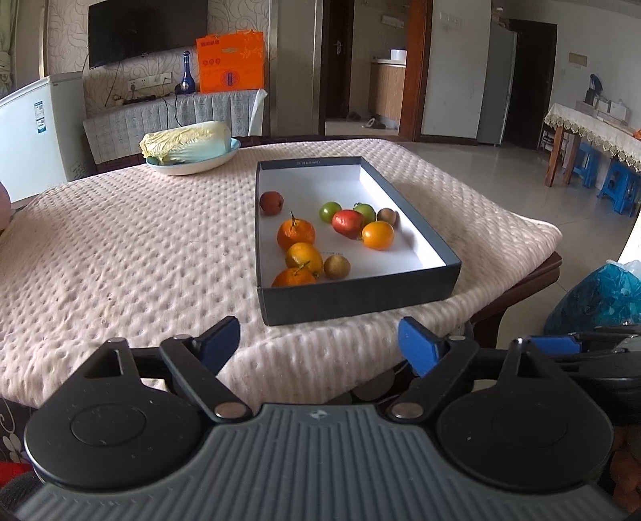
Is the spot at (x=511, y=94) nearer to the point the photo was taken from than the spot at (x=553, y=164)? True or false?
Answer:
false
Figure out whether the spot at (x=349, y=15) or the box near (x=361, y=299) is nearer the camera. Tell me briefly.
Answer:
The box near (x=361, y=299), I think.
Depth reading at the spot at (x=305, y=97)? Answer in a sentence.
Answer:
I'd say 2.08 m.
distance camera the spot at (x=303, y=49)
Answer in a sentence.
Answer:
The camera is 1.85 m from the spot at (x=303, y=49).
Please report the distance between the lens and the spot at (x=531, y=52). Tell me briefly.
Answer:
2.36 m.
